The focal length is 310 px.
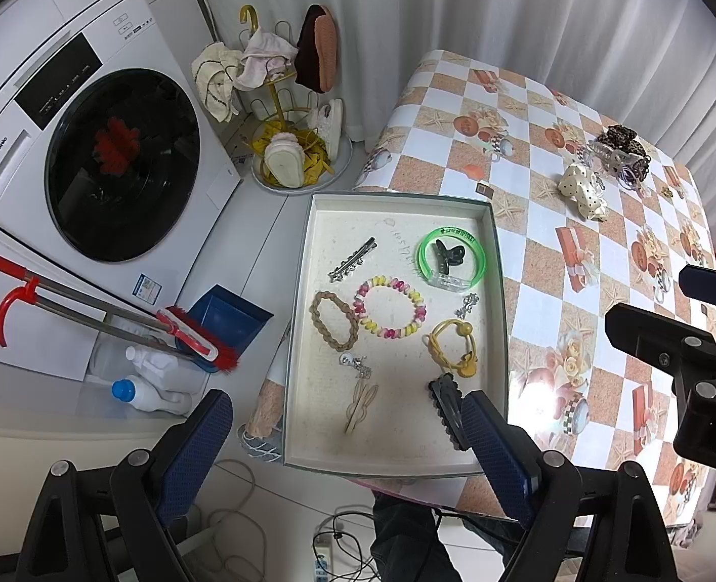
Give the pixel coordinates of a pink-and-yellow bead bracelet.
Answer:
(389,306)

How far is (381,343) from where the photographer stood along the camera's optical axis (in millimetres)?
315

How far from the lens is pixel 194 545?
57.7 centimetres

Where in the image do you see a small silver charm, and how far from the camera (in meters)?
(467, 306), 0.326 meters

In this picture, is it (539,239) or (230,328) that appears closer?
(539,239)

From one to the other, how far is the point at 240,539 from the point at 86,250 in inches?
36.62

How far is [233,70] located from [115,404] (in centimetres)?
94.7

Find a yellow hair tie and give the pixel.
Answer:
(453,346)

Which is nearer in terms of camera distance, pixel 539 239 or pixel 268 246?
pixel 539 239

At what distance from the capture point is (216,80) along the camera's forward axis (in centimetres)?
64.4

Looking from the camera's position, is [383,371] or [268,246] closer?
[383,371]

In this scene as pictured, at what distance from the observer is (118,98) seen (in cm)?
43.6

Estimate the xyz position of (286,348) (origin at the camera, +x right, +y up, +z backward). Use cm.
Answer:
(-7.6, -6.1, -32.3)

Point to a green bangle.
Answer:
(452, 260)

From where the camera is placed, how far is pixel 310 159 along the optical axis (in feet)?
3.45

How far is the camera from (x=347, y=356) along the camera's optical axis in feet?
1.01

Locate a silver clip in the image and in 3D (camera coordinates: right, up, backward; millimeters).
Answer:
(351,265), at (-7, 28, -344)

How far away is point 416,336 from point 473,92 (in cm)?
46.9

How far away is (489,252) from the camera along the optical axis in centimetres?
33.6

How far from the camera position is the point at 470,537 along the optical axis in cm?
66.9

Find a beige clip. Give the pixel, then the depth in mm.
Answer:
(361, 407), 295 mm

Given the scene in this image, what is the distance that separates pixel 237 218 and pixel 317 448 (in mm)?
970

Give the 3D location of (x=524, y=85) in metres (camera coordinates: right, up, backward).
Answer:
(0.357, 0.441, -0.489)
